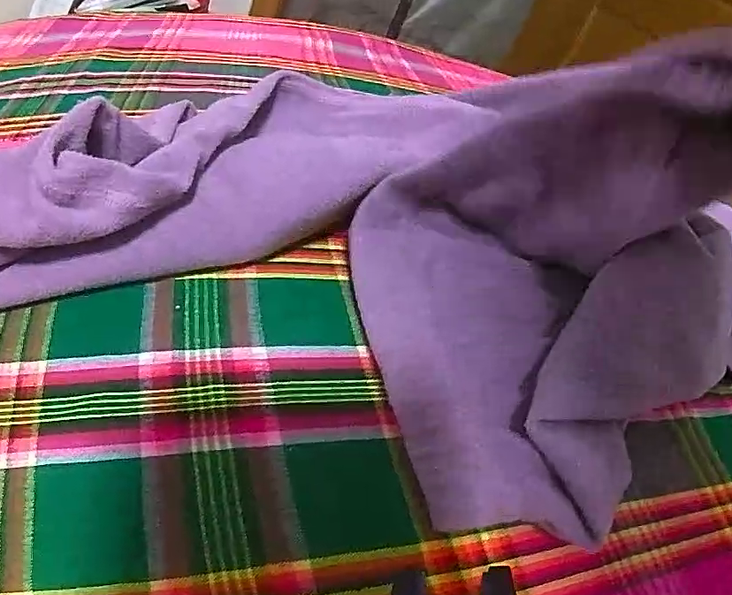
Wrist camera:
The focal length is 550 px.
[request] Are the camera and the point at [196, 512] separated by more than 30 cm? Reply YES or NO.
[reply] NO.
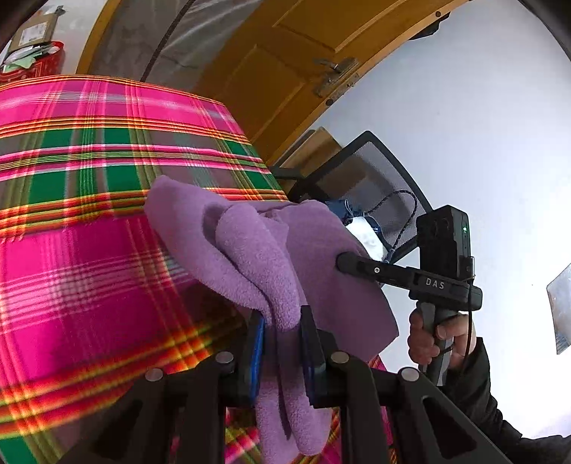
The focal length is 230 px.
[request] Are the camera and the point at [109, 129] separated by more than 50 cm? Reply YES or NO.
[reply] NO.
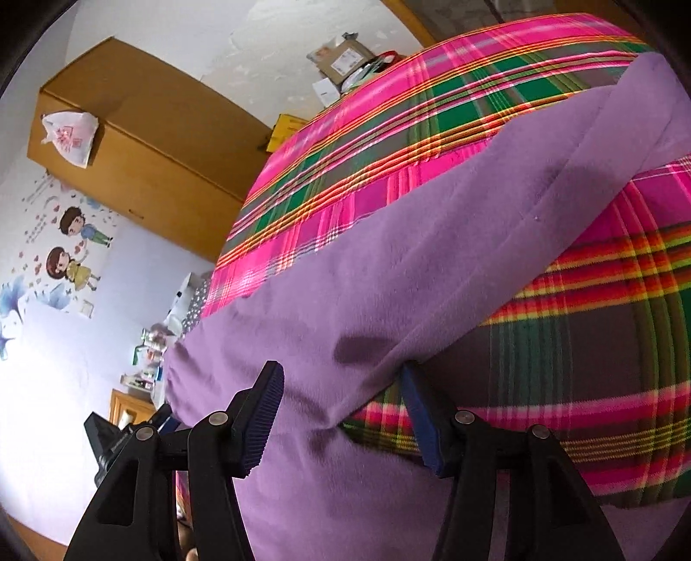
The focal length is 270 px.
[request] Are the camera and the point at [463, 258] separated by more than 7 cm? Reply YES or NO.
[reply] YES.
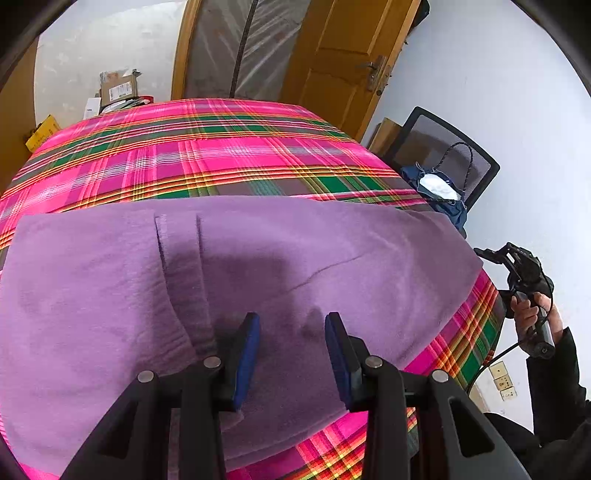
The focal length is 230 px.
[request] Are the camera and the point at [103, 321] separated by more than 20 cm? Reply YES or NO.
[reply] NO.
